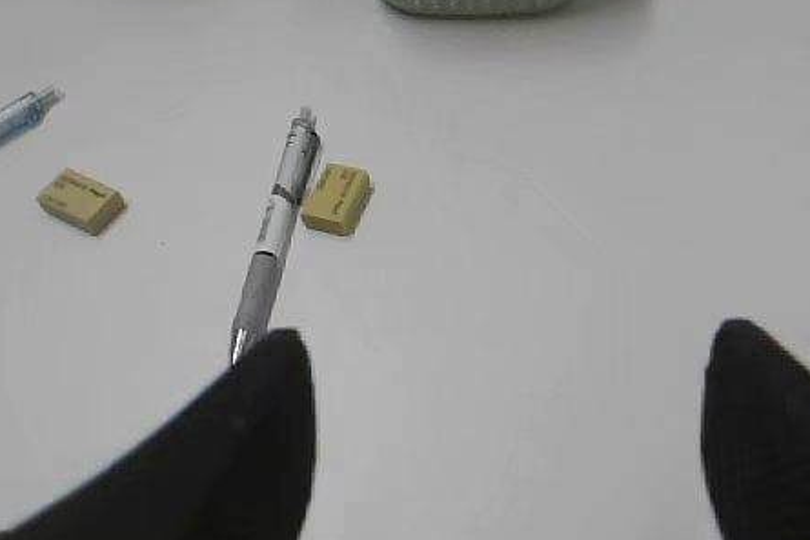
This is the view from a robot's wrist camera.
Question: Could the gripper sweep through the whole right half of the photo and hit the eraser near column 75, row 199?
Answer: no

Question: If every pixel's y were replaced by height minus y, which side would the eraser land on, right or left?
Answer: left

